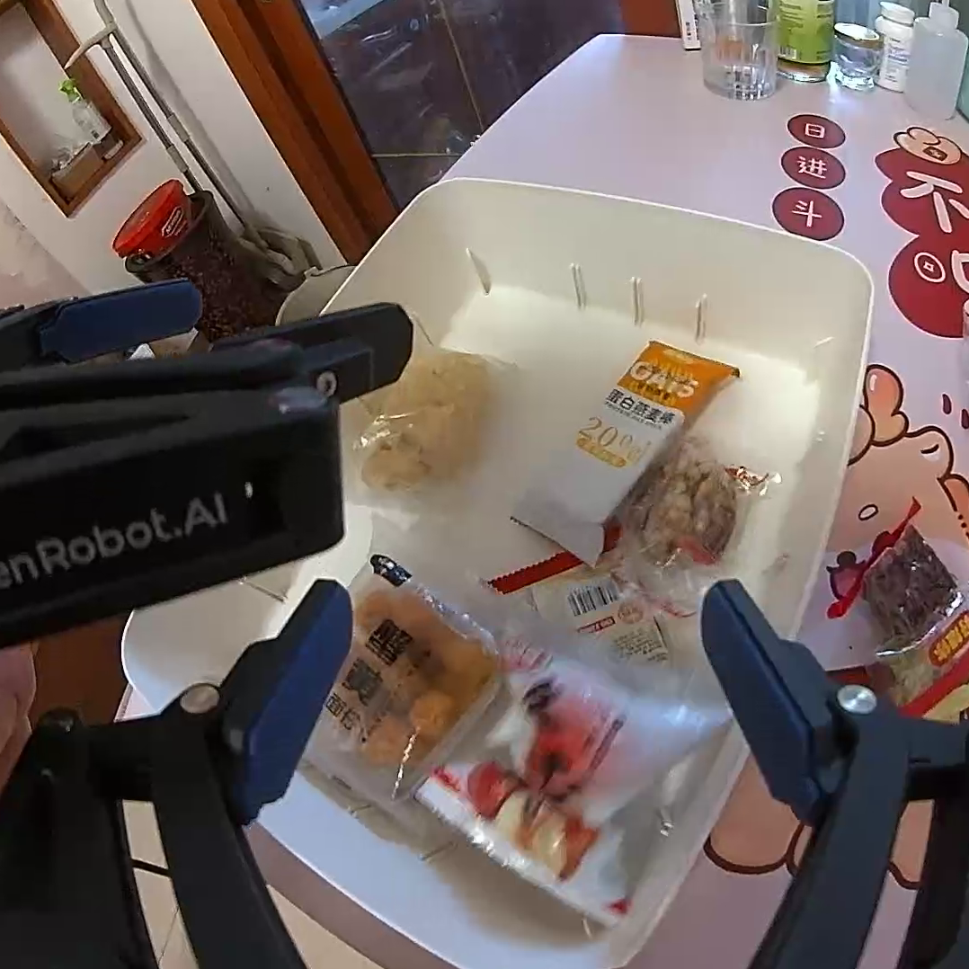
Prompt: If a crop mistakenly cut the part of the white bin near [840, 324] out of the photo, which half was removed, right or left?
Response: right

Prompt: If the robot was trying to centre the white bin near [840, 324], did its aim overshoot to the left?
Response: yes

